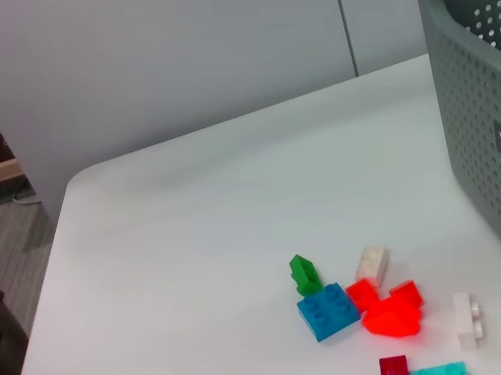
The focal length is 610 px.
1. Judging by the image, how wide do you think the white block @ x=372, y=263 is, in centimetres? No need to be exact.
2 centimetres
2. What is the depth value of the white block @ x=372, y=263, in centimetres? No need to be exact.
43 centimetres
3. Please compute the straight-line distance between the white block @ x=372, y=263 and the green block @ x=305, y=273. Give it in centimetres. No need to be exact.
5 centimetres
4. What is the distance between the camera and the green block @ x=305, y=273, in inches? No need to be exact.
17 inches
